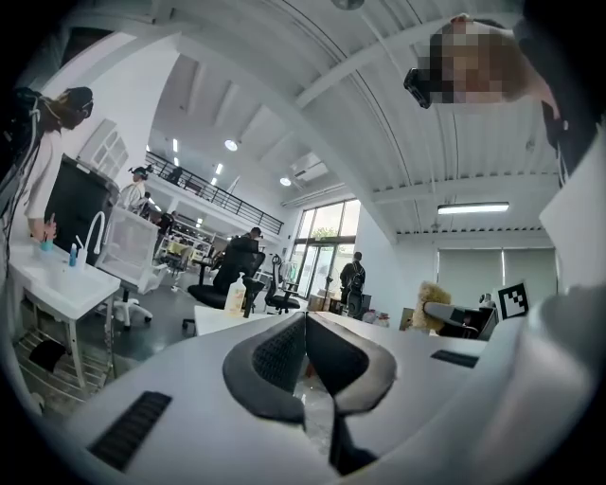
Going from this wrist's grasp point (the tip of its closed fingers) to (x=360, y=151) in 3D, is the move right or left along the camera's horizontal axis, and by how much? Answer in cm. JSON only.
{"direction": "right", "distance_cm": 74.5}

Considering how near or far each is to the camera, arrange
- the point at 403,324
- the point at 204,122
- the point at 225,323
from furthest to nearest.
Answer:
the point at 204,122, the point at 403,324, the point at 225,323

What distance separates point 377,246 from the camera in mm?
3856

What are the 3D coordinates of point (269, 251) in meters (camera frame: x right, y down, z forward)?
(-1.603, 0.466, 6.667)

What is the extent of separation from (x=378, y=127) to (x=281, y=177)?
543.9 centimetres

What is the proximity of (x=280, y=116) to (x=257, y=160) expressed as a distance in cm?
498.4

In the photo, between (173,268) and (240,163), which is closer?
(173,268)

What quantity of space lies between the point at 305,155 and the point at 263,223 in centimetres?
351.4

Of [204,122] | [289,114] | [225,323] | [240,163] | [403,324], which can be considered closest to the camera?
[225,323]

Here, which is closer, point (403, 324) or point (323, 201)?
point (403, 324)

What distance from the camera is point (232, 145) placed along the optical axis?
14.384ft

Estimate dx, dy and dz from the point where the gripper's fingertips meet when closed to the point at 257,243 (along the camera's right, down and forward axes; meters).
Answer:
(-0.574, -0.026, 1.599)

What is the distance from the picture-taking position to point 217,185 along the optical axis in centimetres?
515.2

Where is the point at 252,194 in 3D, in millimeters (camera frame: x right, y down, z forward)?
(-2298, -2131, 6101)

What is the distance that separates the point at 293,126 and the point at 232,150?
4695 mm

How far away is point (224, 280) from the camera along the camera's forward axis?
1.53m

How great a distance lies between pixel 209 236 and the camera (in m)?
5.06

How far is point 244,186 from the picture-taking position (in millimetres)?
5818

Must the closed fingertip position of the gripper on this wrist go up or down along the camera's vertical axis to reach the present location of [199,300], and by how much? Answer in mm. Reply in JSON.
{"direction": "down", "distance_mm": 461}

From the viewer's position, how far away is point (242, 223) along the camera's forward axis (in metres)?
5.95

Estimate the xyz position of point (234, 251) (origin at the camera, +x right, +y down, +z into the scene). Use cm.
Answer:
(-84.9, 12.1, 166.5)

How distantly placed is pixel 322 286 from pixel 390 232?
290.7 centimetres

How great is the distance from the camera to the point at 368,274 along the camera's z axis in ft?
12.35

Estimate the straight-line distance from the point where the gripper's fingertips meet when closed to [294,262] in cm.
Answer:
608.8

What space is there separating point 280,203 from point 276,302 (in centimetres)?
588.9

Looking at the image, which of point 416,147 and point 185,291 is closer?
point 416,147

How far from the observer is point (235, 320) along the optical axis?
81.1cm
